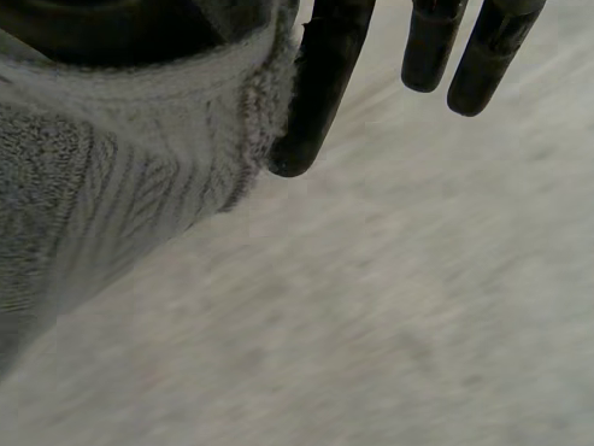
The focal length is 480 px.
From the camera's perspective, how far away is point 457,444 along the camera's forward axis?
21.36 inches

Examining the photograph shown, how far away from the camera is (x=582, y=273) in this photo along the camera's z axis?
596 mm

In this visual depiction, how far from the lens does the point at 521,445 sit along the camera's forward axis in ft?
1.776

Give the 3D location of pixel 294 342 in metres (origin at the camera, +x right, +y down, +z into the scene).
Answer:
(-0.003, 0.144, 0.576)

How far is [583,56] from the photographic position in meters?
0.684

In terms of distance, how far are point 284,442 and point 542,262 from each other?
0.384 meters

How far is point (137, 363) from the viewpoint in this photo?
0.571m

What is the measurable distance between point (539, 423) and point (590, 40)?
0.538 m

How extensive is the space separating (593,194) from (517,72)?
19.8cm

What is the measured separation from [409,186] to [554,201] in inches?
7.43

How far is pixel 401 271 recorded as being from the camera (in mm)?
598

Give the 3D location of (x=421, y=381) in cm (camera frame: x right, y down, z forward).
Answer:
(14.5, 18.6, 56.2)

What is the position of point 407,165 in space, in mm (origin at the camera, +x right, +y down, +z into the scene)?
(148, -77, 637)

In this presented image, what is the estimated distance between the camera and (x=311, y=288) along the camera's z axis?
0.594m

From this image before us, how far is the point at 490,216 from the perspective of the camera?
61.7 centimetres

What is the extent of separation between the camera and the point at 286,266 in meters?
0.601

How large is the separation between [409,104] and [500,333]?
32.4 centimetres

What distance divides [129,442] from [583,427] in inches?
20.46
